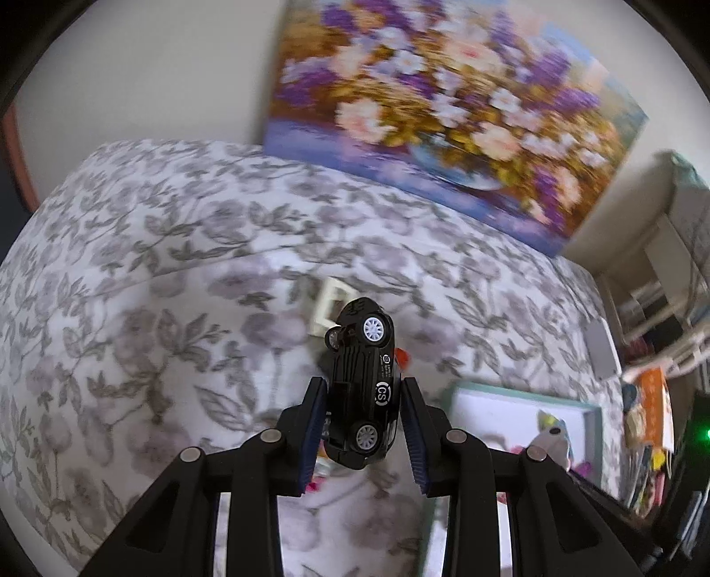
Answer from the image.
Sweeping the flower painting near <471, 107> away from the black toy car near <363, 389> means moving it which way in the image, left or right? Answer: right
If a depth image from this camera shows near things brighter, would the black toy car near <363, 389> appear darker than the flower painting near <471, 107>? Answer: no
In a horizontally mirrored copy of this shot, the flower painting near <471, 107> sits on which side of the black toy car near <363, 389>, left or right? Answer: left
If the picture were flipped upside down, would the flower painting near <471, 107> be below the black toy car near <363, 389>? Answer: yes
Discarding the one that sits higher in the picture, which of the black toy car near <363, 389> or the flower painting near <471, 107> is kept? Answer: the black toy car
Would the flower painting near <471, 107> need a longer hook than the black toy car near <363, 389> to pull it in to the camera? Answer: yes
